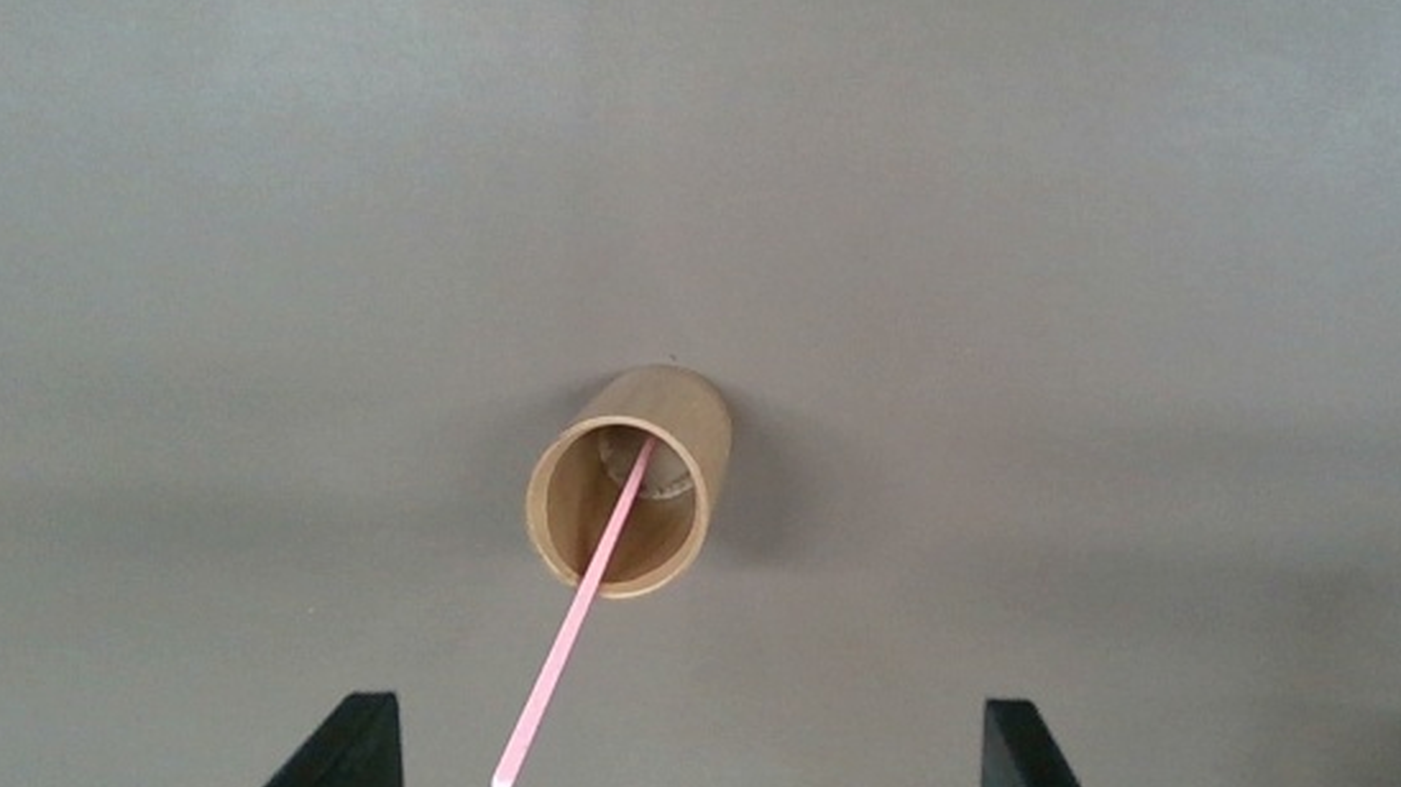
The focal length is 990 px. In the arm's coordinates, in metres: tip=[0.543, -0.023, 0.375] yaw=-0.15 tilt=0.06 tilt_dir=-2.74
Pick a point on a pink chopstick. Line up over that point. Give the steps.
Pink chopstick: pixel (568, 645)
Going straight down, the gripper lands at: (779, 368)
Error right in the picture ≈ -0.079 m
Error up in the picture ≈ -0.085 m
Picture right, in the arm's axes = (cos(yaw), sin(yaw)) = (cos(-0.15), sin(-0.15)) = (0.989, -0.149)
Picture up, in the arm's axes = (-sin(yaw), cos(yaw)) = (0.149, 0.989)
Move = error right × picture right + error up × picture up = -0.079 × (0.989, -0.149) + (-0.085) × (0.149, 0.989) = (-0.091, -0.072) m
New position = tip + move = (0.543, -0.023) + (-0.091, -0.072) = (0.452, -0.095) m
Length of the move = √((-0.091)² + (-0.072)²) = 0.116 m
Lined up already (within 0.02 m)? 0.116 ≥ 0.02, so no
